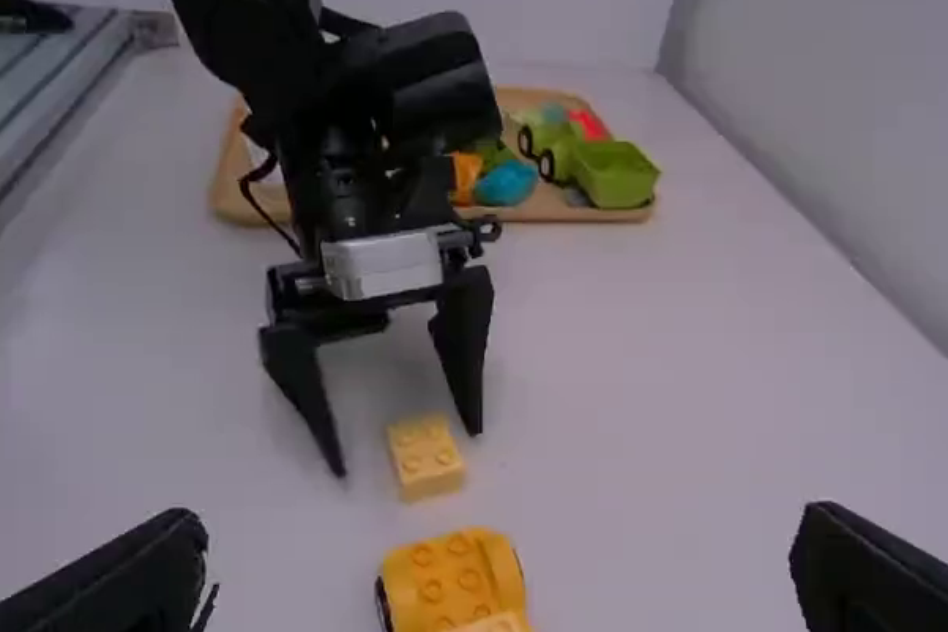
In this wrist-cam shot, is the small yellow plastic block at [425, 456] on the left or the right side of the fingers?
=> left
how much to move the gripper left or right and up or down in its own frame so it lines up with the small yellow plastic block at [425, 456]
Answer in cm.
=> left 3.9 centimeters, down 12.7 centimeters
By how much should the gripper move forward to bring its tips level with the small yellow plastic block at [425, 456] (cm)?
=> 17.8 centimeters
